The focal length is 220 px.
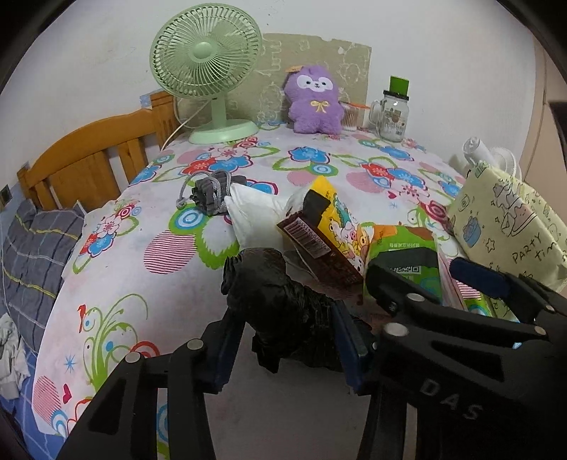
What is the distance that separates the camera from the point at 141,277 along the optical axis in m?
0.164

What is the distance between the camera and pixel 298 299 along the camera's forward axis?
0.337 ft

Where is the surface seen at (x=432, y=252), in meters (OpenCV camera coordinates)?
(0.105, 0.004, 0.131)

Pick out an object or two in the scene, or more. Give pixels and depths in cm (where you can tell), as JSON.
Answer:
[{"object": "purple plush toy", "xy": [314, 103], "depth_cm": 42.9}, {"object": "white soft pouch", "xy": [255, 216], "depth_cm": 14.5}, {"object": "crumpled black plastic bag", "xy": [273, 294], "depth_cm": 9.3}, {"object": "glass mug jar", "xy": [392, 113]}, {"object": "green desk fan", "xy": [206, 71], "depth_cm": 28.0}, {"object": "floral tablecloth", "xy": [142, 269], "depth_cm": 17.1}]

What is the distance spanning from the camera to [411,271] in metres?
0.123

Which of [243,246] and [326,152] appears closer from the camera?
[243,246]

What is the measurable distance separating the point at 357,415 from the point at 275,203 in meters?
0.153

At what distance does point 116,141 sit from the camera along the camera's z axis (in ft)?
1.545

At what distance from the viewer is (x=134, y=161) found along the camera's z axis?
0.538 m

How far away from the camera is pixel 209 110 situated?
0.508 metres

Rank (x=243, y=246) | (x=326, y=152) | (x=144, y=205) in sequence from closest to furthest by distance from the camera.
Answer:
(x=243, y=246) → (x=144, y=205) → (x=326, y=152)

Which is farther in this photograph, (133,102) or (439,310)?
(133,102)

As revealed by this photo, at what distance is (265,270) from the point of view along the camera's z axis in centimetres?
9.7

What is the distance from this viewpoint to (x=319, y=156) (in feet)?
1.167

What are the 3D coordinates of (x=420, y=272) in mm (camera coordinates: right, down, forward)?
(86, 16, 121)

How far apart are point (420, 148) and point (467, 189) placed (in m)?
0.409

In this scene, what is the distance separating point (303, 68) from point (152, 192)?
48.9 cm

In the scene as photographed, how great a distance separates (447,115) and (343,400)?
0.927 meters
